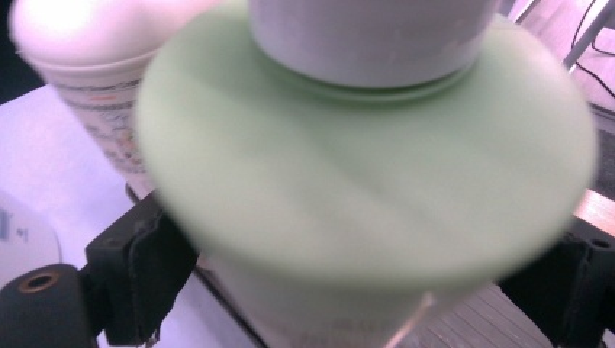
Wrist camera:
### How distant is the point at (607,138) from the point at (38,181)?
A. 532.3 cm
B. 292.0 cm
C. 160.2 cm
C

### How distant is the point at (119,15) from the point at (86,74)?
1.9 cm.

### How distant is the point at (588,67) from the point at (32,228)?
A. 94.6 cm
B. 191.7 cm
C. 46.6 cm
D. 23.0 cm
B

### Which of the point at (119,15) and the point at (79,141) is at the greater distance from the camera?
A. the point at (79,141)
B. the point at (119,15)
A

